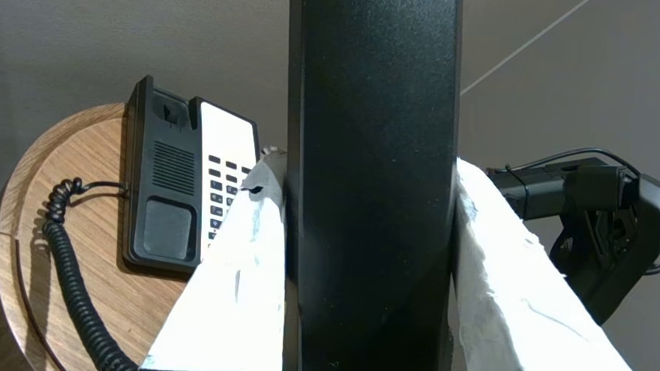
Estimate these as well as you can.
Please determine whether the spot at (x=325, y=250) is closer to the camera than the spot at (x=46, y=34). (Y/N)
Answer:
Y
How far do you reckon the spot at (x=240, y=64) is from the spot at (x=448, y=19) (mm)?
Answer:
roughly 644 mm
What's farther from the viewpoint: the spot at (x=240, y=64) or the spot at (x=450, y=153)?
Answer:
the spot at (x=240, y=64)
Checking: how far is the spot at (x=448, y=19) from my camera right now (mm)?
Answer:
roughly 103 mm
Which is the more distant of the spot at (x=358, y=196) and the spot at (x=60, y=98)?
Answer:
the spot at (x=60, y=98)
